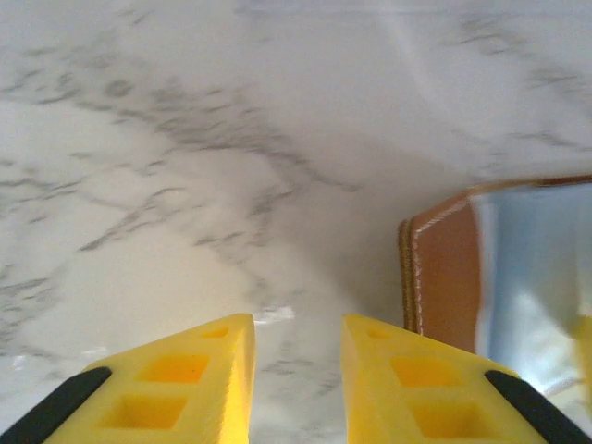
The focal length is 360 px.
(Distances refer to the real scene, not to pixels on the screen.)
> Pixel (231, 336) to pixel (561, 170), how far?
My estimate is 5.8 in.
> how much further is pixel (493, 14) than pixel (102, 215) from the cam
Roughly 1.1 in farther from the camera.
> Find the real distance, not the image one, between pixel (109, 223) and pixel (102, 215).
Looks like 0.1 in.
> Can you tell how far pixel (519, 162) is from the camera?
I'd say 5.4 in.
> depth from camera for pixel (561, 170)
The camera is 5.8 in from pixel (561, 170).
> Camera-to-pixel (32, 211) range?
Maybe 3.4 in.
